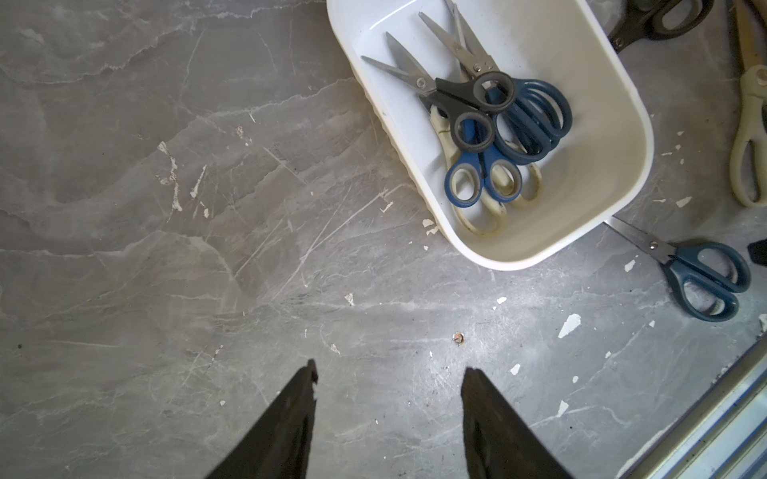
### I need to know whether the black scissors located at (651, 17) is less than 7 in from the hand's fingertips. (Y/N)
N.

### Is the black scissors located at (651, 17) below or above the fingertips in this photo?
The black scissors located at (651, 17) appears above the fingertips in the photo.

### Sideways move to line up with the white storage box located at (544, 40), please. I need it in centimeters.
My estimate is 13.3 cm to the right.

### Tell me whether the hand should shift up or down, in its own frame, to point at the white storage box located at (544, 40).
It's up.

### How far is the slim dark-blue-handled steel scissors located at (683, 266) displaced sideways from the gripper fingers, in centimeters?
27.1 cm to the right.

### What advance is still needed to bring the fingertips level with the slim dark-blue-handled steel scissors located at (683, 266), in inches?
Roughly 5.6 in ahead of the tips.

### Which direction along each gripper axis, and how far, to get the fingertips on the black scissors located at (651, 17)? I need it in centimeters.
It's 24.8 cm to the right, 14.4 cm up and 24.4 cm forward.

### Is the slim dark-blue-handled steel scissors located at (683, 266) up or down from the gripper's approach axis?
Shift down.

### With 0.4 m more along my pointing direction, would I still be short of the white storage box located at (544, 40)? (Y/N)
N.

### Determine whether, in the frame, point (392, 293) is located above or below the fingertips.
In the frame, point (392, 293) is above the fingertips.

